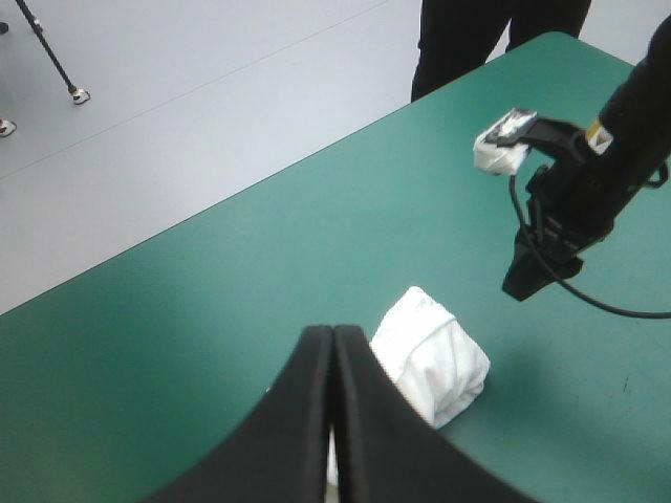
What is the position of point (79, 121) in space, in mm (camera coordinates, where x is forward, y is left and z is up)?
(2534, 1221, 509)

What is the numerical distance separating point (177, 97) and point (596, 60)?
2089mm

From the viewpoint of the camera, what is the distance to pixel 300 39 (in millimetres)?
2699

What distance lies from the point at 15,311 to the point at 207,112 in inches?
72.66

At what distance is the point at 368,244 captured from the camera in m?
0.681

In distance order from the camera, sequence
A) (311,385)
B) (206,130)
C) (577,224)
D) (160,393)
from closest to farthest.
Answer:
1. (311,385)
2. (577,224)
3. (160,393)
4. (206,130)

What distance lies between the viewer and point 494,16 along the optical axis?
1.085m

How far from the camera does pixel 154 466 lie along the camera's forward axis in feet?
1.778

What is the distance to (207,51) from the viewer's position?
9.054ft

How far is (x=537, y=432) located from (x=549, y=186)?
9.75 inches

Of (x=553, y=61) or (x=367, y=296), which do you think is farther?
(x=553, y=61)

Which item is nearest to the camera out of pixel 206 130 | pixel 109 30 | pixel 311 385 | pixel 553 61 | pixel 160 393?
pixel 311 385

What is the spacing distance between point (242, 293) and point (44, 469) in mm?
279

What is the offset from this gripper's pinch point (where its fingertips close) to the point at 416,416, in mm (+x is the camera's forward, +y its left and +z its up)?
(-40, -12, 2)

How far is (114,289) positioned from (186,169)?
156.6 centimetres

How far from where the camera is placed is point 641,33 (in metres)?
2.342

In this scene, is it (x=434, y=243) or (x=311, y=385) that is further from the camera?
(x=434, y=243)

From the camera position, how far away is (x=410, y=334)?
50.8 cm

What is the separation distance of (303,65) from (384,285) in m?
2.103

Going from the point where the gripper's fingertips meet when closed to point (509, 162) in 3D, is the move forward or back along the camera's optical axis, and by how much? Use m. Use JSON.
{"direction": "forward", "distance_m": 0.308}

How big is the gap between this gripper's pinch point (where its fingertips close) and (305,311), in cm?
51.6

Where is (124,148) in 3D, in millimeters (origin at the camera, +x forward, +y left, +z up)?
(2349, 932, 350)

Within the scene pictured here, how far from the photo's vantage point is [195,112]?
8.002 ft

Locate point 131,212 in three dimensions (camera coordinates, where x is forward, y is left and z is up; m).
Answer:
(2.082, 0.798, 0.054)

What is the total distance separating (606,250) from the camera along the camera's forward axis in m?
0.619

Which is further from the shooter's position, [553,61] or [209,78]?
[209,78]

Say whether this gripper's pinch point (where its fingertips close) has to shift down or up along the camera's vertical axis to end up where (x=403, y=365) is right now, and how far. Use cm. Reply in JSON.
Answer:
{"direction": "down", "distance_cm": 10.0}
